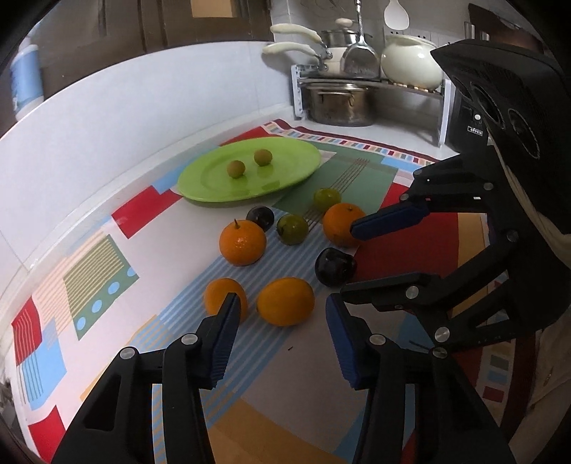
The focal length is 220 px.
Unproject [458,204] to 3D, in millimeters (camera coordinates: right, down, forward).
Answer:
(111, -24, 104)

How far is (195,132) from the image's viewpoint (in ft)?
1.184

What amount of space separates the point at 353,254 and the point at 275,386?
0.409 ft

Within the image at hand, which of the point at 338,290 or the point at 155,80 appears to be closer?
the point at 338,290

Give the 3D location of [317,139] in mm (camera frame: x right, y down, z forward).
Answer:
(71, -210, 412)

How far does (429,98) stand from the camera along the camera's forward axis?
442 millimetres

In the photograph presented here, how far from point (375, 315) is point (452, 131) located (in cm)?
55.1

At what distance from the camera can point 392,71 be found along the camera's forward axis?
332 mm

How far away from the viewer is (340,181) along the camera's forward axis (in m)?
0.278

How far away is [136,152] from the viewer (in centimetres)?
28.1

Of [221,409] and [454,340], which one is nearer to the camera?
[454,340]

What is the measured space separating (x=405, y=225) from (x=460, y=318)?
82mm

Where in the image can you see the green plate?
(292,171)

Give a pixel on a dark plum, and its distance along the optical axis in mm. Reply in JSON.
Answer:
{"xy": [335, 267], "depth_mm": 151}

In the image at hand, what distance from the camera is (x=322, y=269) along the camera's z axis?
154mm

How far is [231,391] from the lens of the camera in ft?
0.371

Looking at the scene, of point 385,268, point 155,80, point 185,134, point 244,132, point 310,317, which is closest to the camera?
point 310,317

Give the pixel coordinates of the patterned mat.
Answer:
(89, 271)

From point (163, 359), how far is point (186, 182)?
0.931ft

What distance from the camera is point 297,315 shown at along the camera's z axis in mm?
132
